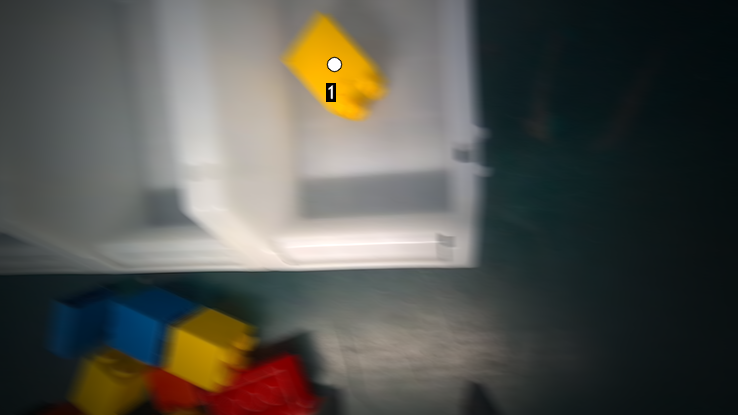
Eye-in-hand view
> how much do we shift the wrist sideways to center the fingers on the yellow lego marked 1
left: 30 millimetres
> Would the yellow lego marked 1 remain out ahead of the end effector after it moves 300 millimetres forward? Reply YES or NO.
NO
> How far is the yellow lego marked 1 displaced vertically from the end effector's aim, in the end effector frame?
up: 78 millimetres
